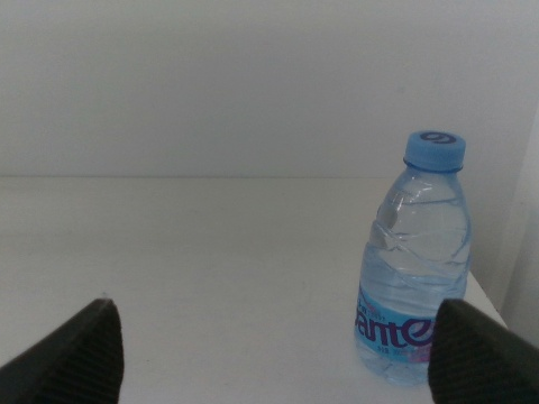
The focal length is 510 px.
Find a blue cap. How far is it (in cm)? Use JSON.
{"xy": [436, 147], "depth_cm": 27.3}
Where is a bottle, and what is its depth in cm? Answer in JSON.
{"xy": [416, 256], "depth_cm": 29.5}
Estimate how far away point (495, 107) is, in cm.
59.6
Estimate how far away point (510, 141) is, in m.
0.614
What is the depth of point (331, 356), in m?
0.359
